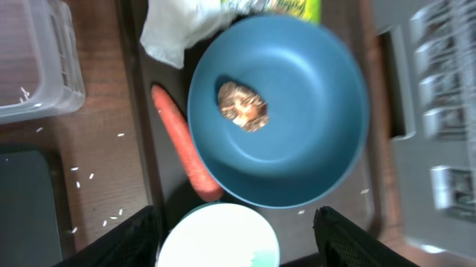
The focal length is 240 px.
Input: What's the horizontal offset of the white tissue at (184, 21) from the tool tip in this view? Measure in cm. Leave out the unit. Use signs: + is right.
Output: -5.9
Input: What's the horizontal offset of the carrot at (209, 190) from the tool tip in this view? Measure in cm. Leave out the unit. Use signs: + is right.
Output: -3.1
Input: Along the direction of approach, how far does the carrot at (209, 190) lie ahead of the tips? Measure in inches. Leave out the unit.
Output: 5.1
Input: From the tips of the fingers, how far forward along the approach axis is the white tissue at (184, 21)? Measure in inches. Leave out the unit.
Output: 8.3
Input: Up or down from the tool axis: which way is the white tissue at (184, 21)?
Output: up
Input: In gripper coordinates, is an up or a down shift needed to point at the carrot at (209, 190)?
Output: down
